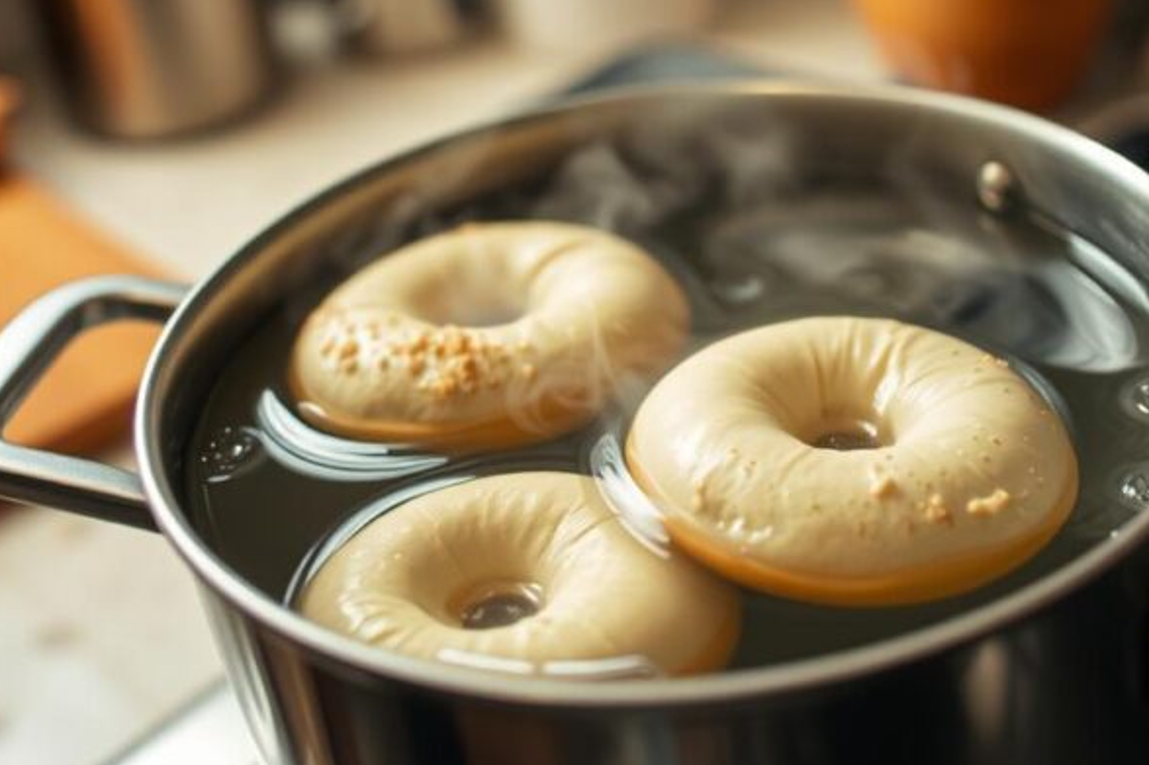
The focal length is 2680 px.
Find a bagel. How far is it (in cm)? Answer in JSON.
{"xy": [852, 462], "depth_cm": 66.4}
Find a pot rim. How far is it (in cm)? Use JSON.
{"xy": [721, 681], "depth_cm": 54.0}
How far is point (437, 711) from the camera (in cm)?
55.5
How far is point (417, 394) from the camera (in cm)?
72.4
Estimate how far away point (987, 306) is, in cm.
76.4
